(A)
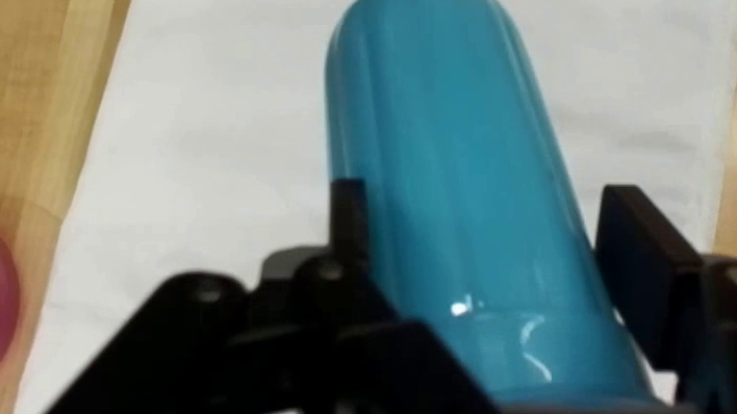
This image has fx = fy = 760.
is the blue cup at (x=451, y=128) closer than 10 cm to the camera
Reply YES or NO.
NO

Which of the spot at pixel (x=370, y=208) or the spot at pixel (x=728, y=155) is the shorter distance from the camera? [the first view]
the spot at pixel (x=370, y=208)

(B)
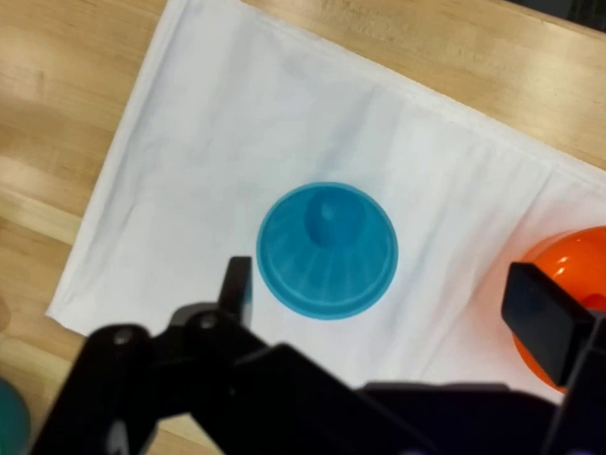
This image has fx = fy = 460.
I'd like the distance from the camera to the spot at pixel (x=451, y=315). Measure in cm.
around 36.4 cm

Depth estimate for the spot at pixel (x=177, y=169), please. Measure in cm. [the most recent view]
around 37.3 cm

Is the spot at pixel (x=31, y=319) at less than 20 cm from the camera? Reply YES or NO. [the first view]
NO

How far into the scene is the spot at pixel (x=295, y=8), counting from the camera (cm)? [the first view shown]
around 40.0 cm

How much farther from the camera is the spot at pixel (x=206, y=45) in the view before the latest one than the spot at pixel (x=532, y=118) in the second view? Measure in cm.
6.7 cm

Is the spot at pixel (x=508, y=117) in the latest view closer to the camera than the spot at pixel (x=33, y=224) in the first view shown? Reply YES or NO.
YES

